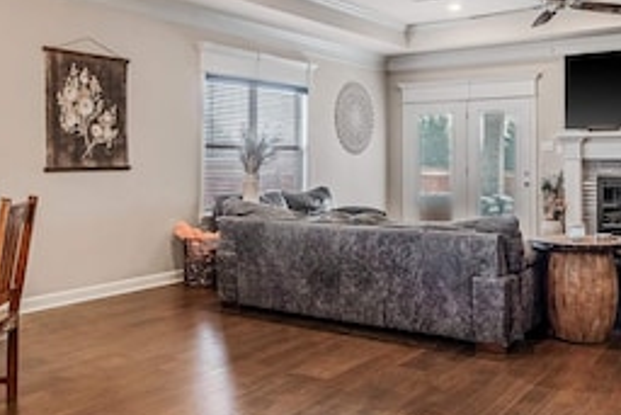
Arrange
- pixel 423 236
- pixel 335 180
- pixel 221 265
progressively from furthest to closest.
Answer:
pixel 335 180
pixel 221 265
pixel 423 236

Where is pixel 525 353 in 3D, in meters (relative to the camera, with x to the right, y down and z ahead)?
(1.28, 0.86, 4.01)

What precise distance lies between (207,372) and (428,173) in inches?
240

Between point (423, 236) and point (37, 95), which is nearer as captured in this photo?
point (423, 236)

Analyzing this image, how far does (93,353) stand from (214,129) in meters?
3.26

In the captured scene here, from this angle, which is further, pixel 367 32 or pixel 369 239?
pixel 367 32

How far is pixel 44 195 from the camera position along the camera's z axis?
17.6 feet

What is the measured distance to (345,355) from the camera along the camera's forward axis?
400 cm

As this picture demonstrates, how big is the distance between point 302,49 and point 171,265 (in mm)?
3118

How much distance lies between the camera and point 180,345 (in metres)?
4.24

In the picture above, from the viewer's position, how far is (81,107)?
5.60 metres

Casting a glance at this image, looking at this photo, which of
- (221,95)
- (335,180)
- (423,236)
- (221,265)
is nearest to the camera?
(423,236)

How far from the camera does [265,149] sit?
285 inches

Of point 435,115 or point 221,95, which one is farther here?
point 435,115

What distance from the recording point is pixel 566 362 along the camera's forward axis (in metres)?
3.82

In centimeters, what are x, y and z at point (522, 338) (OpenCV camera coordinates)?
(132, 81, 417)

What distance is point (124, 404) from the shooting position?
3254mm

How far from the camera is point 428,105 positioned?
30.1 feet

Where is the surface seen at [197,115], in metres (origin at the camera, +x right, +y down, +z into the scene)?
(-1.11, -0.92, 6.62)

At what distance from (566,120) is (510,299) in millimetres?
4651

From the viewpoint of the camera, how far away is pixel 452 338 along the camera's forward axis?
13.9 ft

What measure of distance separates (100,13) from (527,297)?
4186mm

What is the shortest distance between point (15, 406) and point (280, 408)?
126 centimetres
